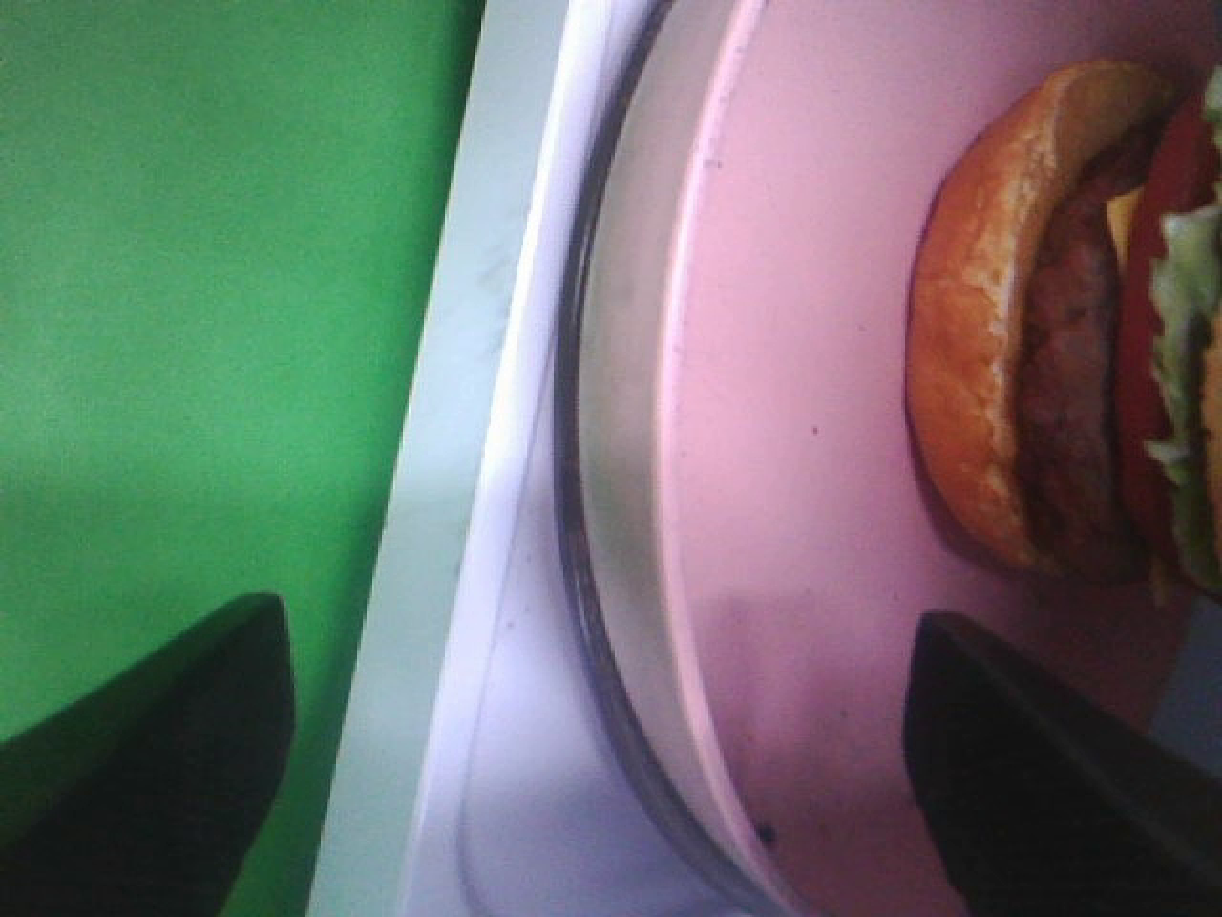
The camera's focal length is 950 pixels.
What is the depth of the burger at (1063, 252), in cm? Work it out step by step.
True span ≈ 10.1 cm
Opposite edges: (1063, 69), (1063, 574)
Span in the image = 574 − 69 = 505 px
Distance = focal length × true span ÷ span in the image = 950 × 10.1 ÷ 505 = 19.0 cm
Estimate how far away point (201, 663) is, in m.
0.10
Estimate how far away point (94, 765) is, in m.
0.08
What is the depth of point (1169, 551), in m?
0.17
